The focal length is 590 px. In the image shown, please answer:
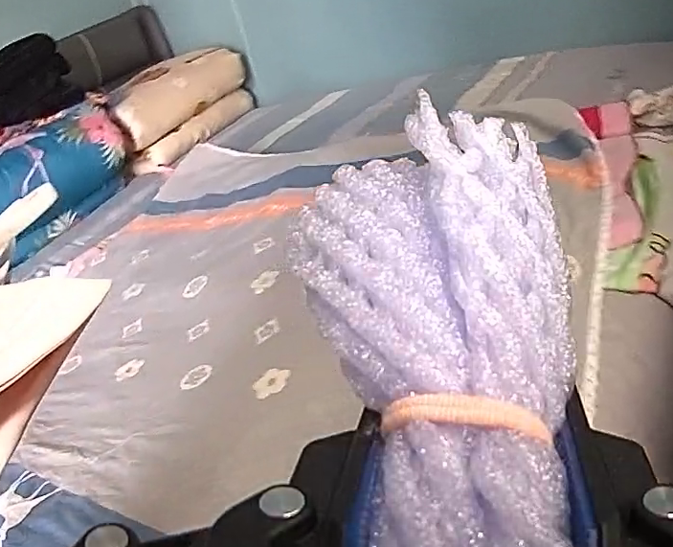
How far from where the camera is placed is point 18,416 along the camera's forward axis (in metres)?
0.139

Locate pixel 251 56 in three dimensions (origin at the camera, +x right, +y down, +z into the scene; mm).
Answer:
(-381, -876, 2312)

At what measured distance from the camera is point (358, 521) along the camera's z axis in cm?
8.3

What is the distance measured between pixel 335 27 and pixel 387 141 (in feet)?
3.567

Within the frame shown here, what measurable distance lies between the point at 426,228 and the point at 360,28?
2.010 meters

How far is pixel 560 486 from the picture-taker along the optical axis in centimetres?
8.8

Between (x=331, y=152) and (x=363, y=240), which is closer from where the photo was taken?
(x=363, y=240)

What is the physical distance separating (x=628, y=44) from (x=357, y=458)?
169.8 centimetres

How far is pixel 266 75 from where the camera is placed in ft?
7.598

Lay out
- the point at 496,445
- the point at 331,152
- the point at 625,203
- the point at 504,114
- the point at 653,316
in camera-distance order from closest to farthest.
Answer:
1. the point at 496,445
2. the point at 653,316
3. the point at 625,203
4. the point at 504,114
5. the point at 331,152

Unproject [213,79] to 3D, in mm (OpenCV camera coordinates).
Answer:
(-499, -733, 2170)

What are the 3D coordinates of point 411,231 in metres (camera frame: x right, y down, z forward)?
(0.015, -0.009, 0.119)

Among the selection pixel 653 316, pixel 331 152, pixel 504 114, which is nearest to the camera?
pixel 653 316

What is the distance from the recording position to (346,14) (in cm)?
194.2

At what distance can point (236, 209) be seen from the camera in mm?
1171

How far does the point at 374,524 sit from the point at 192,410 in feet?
2.104

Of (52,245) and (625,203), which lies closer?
(625,203)

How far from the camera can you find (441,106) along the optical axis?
1451mm

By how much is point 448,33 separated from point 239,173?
35.34 inches

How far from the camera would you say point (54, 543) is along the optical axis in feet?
1.800

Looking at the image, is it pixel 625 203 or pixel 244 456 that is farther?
pixel 625 203

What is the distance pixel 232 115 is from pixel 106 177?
2.036 ft

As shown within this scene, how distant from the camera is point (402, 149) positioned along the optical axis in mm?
1049
